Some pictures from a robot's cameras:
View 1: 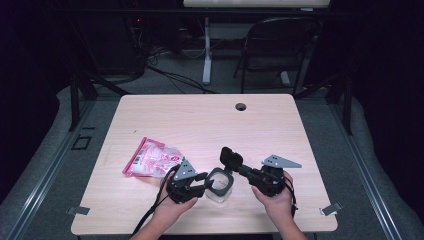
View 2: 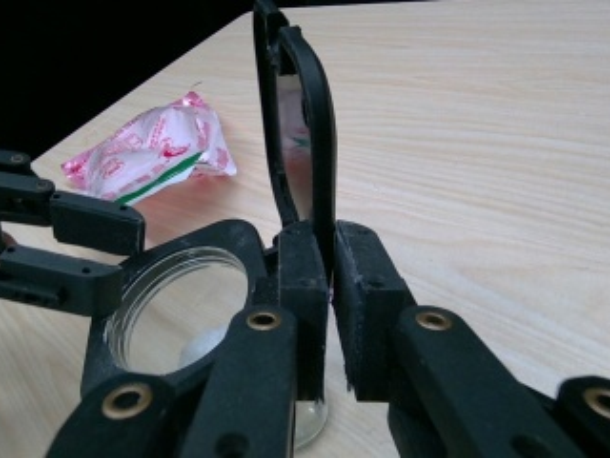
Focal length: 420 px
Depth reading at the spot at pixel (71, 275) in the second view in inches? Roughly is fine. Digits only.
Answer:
5
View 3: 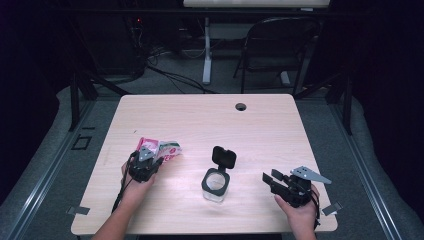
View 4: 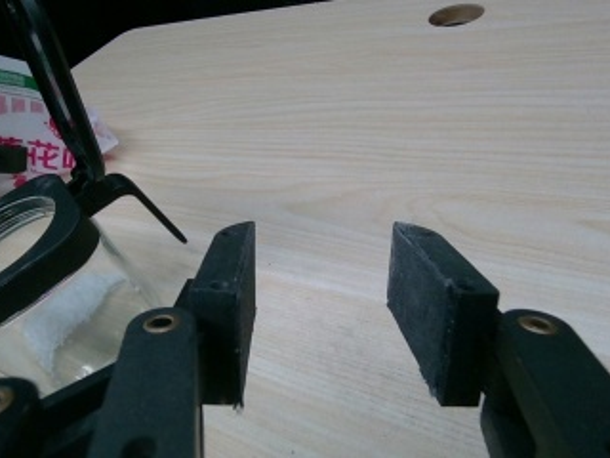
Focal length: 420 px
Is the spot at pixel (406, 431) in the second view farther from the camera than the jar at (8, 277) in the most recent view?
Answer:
No
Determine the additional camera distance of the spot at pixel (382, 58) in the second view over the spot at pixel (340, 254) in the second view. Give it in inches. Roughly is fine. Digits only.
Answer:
13
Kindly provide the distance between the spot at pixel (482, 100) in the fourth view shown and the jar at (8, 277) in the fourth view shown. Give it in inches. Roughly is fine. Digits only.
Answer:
12
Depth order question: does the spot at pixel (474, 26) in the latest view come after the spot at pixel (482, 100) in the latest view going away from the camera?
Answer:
Yes
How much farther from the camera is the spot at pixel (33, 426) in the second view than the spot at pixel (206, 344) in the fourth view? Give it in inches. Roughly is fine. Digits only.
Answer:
6
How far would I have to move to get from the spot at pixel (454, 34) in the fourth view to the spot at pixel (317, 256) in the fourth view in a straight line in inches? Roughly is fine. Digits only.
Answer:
10
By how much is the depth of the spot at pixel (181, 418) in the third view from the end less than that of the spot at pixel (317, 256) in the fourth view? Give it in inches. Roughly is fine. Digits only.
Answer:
7
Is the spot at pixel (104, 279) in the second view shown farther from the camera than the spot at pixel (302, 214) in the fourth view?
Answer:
No
